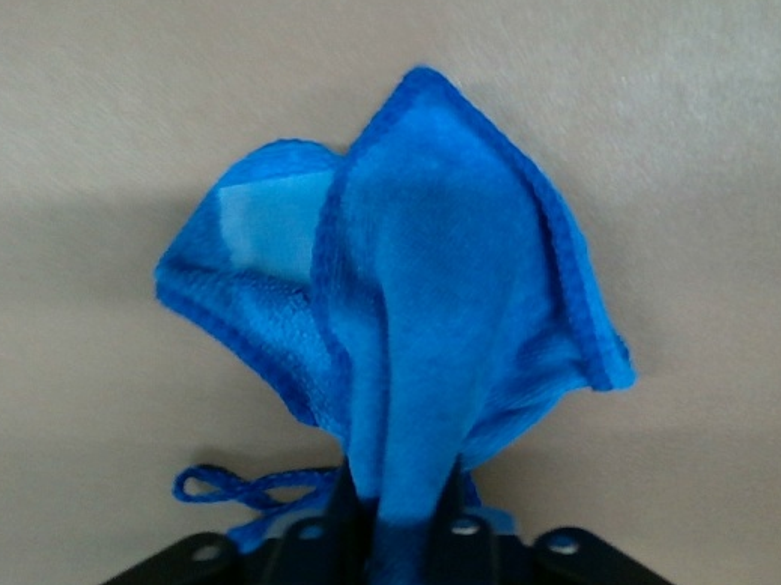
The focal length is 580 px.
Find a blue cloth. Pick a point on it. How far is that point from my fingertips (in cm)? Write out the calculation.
Where the fingertips would meet: pixel (401, 483), depth ≈ 16.4 cm
Blue cloth: pixel (404, 283), depth ≈ 13.3 cm
Forward = object depth - fingertip depth = 13.3 - 16.4 = -3.1 cm
Right of the fingertips ≈ 0.3 cm
Down from the fingertips ≈ -5.7 cm
Straight-line distance = sqrt(forward^2 + right^2 + down^2) = sqrt((-3.1)^2 + 0.3^2 + (-5.7)^2) = 6.5 cm
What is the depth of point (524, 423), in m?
0.15
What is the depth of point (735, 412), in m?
0.16
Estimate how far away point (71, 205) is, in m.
0.16
